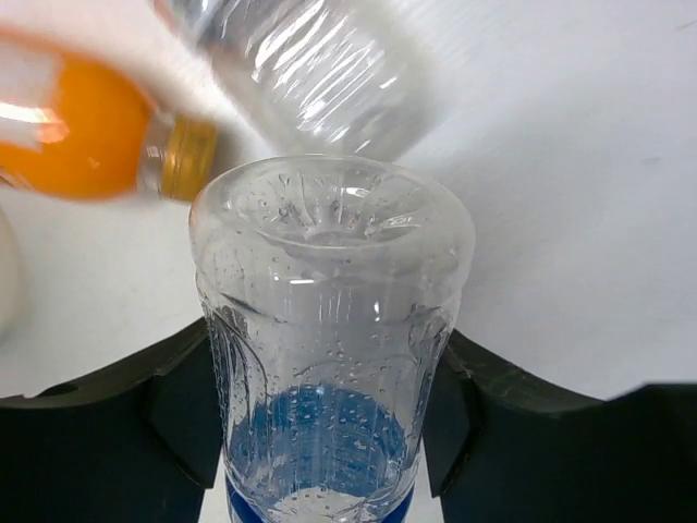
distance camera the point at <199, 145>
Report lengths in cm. Roughly 18.9 centimeters.
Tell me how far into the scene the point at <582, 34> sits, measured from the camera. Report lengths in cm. Roughly 19.3 centimeters.
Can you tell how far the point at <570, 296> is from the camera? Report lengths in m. Roughly 0.238 meters.
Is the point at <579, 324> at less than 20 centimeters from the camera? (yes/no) No.
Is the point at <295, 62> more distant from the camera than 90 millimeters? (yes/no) Yes.
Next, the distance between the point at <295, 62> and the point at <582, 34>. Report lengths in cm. Roughly 13.3 centimeters.
